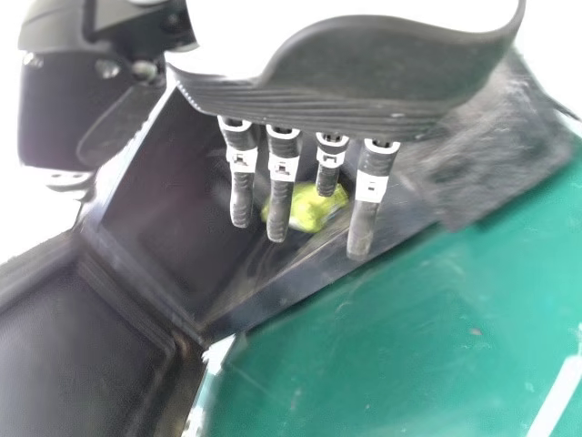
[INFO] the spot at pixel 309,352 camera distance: 27.7 centimetres
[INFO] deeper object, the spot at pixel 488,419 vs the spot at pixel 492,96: The spot at pixel 492,96
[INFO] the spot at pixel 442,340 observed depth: 18.1 centimetres
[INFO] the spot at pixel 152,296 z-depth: 41.1 centimetres
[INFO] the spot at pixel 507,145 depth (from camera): 18.3 centimetres
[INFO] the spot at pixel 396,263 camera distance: 27.9 centimetres
